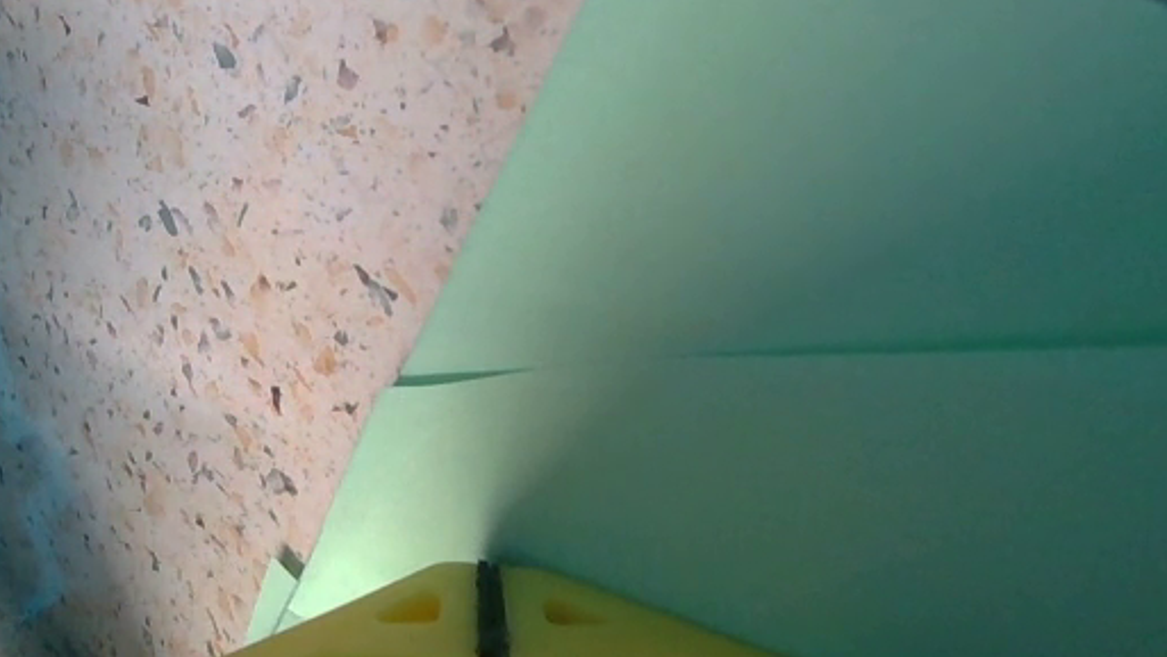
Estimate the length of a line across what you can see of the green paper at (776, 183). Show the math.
Real size ≈ 4.4 cm
Edge pixels: (550, 71), (1094, 342)
Apparent size = sqrt((1094 - 550)^2 + (342 - 71)^2) = 608 px
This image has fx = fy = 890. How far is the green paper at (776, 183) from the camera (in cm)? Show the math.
Depth = focal length * real size / apparent size = 890 * 4.4 / 608 = 6.4 cm
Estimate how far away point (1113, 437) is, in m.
0.056
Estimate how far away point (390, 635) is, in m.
0.074
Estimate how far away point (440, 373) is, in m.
0.093
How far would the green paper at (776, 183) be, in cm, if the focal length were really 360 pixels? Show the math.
Depth = focal length * real size / apparent size = 360 * 4.4 / 608 = 2.6 cm
